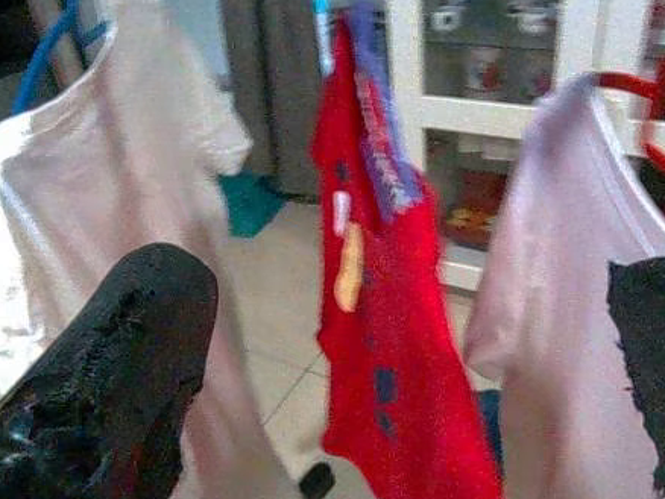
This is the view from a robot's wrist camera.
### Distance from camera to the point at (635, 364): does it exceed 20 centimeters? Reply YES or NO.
NO

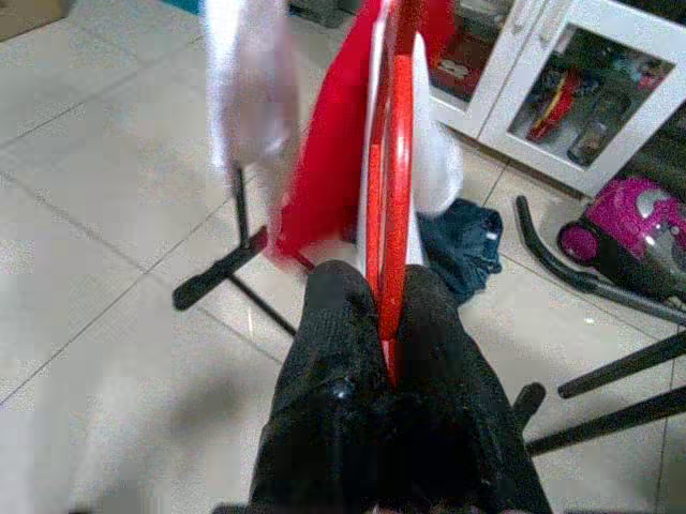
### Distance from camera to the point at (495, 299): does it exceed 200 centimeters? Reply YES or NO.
NO

